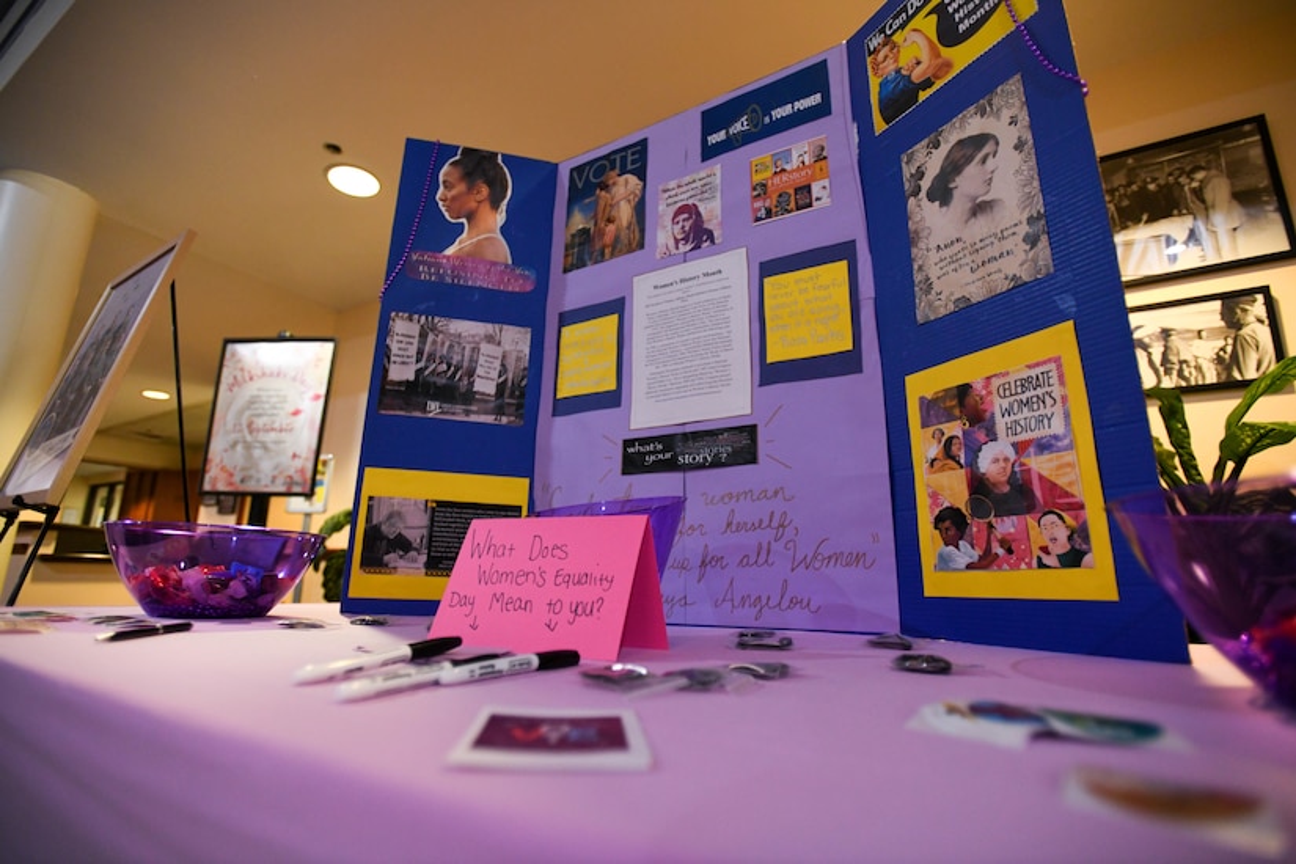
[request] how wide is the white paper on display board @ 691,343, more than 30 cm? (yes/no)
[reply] No.
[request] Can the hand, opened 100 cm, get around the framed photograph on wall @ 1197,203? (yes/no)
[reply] Yes.
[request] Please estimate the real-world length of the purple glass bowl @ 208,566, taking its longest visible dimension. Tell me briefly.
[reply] Best guess, 25.2 cm.
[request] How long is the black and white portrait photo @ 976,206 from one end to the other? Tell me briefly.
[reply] I'd say 26.5 cm.
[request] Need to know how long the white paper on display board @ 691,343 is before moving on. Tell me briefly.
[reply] Maybe 25.3 cm.
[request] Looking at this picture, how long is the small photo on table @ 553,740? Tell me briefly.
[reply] That's around 10.2 cm.
